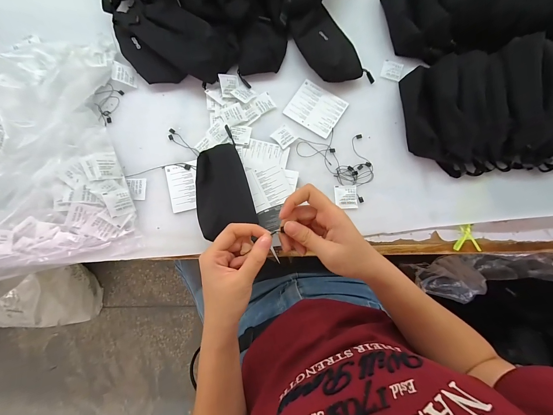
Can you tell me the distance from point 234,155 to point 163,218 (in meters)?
0.171

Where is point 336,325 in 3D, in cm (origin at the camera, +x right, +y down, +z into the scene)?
(7.9, 15.7, 32.2)

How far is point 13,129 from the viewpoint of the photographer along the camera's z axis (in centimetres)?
34.9

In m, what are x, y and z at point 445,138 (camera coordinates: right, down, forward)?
(0.292, -0.120, 0.419)

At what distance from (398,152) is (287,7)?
35.6 centimetres

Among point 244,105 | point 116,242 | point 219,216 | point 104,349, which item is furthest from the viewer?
point 104,349

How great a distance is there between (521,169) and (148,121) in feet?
2.281

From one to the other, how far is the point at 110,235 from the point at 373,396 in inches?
17.18

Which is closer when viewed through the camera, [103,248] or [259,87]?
[103,248]

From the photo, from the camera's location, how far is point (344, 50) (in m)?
0.469

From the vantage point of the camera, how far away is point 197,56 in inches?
18.04

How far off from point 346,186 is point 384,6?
401 mm

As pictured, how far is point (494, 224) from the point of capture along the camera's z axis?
441mm

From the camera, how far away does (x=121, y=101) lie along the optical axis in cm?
48.3

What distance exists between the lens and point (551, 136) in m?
0.390

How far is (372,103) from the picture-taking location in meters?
0.486

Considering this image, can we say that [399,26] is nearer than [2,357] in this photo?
Yes

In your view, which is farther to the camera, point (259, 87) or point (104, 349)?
point (104, 349)

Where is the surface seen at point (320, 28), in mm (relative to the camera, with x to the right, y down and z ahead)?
(87, -352, 475)

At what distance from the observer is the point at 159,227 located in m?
0.431

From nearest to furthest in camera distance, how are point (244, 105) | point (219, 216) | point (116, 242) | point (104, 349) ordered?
point (219, 216) < point (116, 242) < point (244, 105) < point (104, 349)

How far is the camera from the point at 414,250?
0.431m

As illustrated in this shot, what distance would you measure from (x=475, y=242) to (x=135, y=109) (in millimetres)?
681
